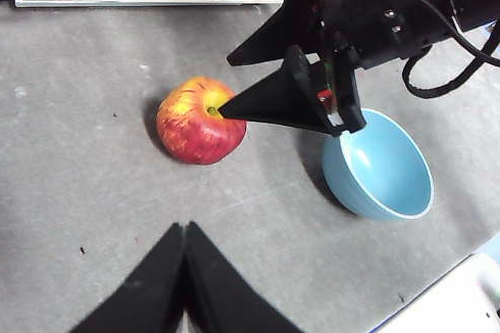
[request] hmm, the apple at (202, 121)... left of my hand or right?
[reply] Right, no doubt.
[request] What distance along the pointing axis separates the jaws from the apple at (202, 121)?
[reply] 9.7 in more.
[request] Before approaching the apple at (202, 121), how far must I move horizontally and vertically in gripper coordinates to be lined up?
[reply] Shift 0.5 in right and 2.3 in down.
